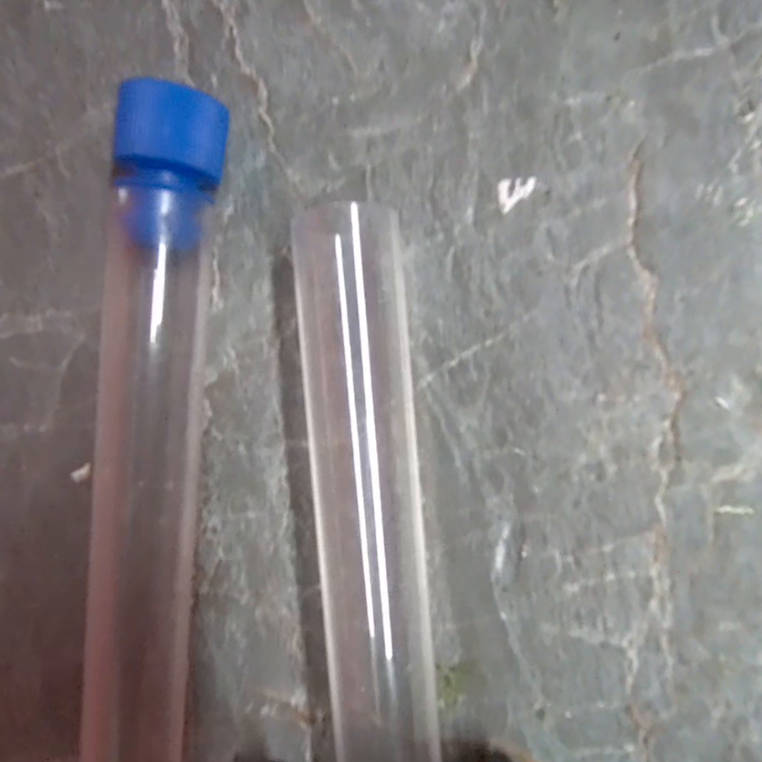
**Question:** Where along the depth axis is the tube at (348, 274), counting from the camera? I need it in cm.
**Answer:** 10 cm, roughly.

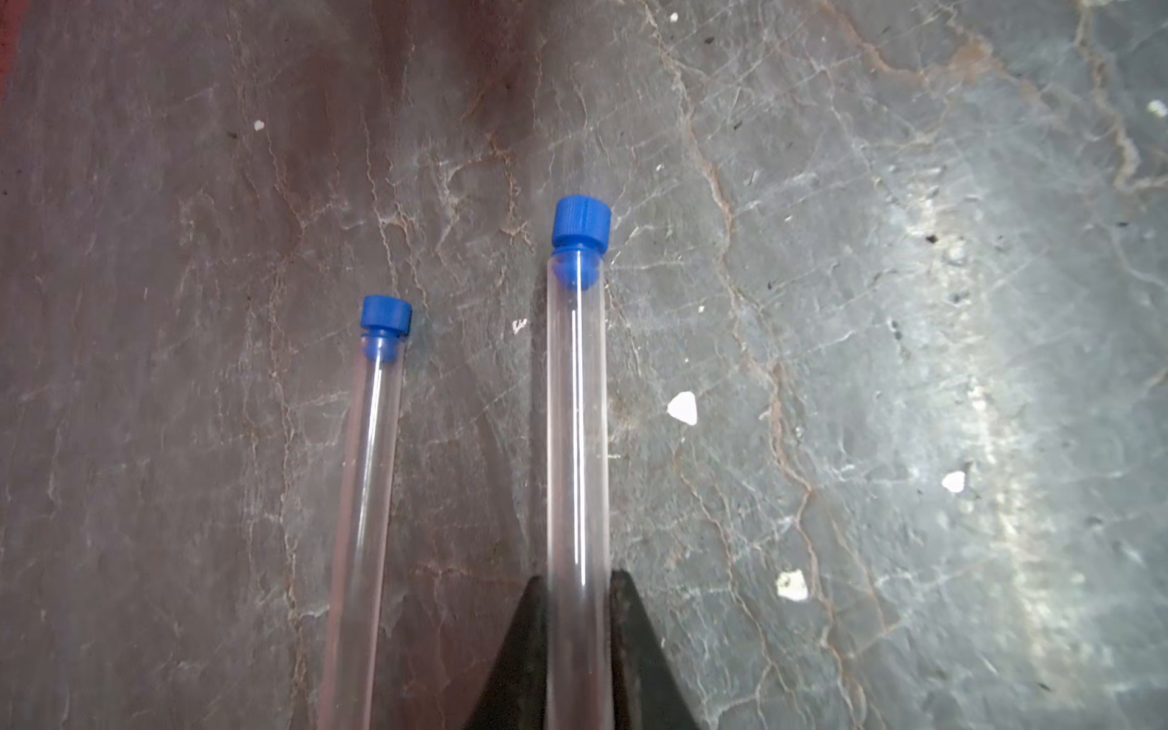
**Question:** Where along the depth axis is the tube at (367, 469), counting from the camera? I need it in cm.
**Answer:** 15 cm, roughly.

